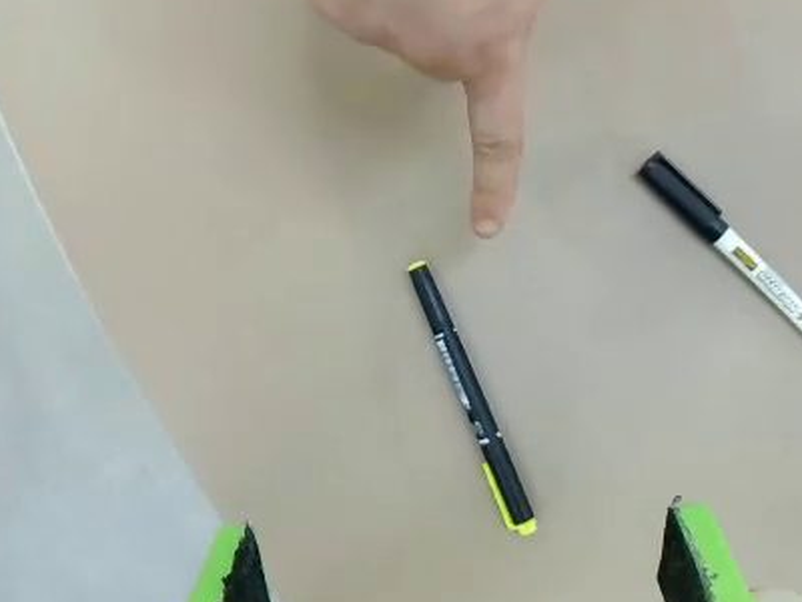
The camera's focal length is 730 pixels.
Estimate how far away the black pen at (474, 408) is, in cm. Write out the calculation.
True size ≈ 13.5 cm
Edges: (415, 262), (526, 535)
Apparent size = sqrt((526 - 415)^2 + (535 - 262)^2) = 295 px
Distance from the camera = focal length * true size / apparent size = 730 * 13.5 / 295 = 33.4 cm
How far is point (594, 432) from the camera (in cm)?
33.1
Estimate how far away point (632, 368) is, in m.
0.33
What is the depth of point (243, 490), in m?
0.33
